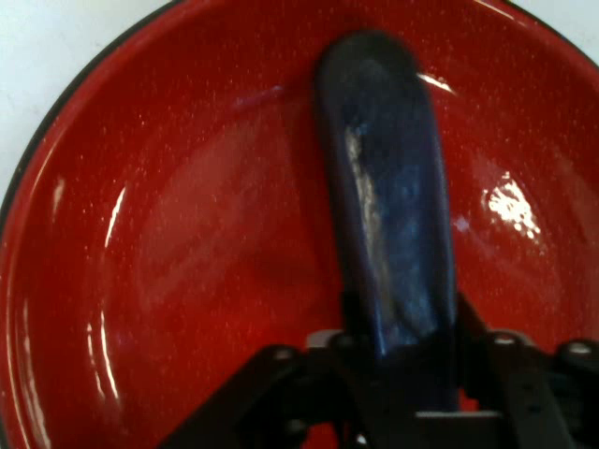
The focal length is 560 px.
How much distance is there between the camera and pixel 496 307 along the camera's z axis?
217 millimetres

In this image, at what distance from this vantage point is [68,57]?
21.7 cm

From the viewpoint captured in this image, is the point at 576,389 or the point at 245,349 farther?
the point at 245,349

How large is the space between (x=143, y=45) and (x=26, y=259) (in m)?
0.08

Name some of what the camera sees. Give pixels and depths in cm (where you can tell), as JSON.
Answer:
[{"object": "red plate", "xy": [168, 243], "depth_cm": 20.4}, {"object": "eggplant", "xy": [393, 225]}]

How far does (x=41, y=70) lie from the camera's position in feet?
0.71

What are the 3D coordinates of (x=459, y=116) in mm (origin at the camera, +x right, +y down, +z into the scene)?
(63, -43, 227)

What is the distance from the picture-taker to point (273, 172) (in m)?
0.21

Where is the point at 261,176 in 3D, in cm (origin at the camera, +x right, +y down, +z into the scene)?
(-1.5, -1.8, 21.4)

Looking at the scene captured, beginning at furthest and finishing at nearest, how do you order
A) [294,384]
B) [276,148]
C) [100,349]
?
[276,148] > [100,349] > [294,384]

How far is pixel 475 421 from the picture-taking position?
0.11 metres

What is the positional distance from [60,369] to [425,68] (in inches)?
6.65

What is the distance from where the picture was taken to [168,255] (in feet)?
0.67

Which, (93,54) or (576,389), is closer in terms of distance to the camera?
(576,389)

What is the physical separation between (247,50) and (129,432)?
13.7cm

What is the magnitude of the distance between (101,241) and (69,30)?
3.41 inches

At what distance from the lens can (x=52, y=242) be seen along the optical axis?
0.596ft

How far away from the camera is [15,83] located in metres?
0.21
